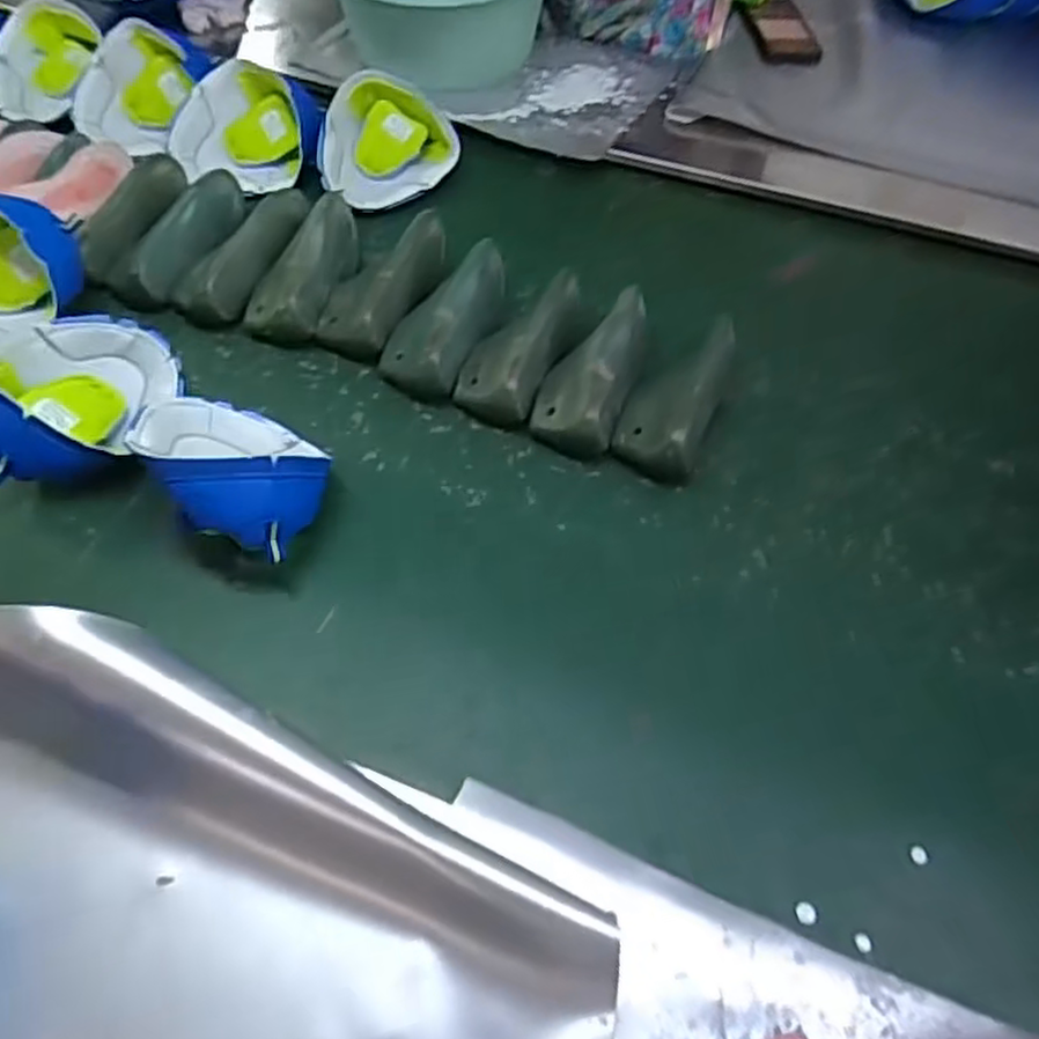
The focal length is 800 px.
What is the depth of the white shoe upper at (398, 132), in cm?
94.4
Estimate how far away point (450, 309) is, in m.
0.766
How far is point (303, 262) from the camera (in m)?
0.800
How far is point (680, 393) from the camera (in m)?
0.707
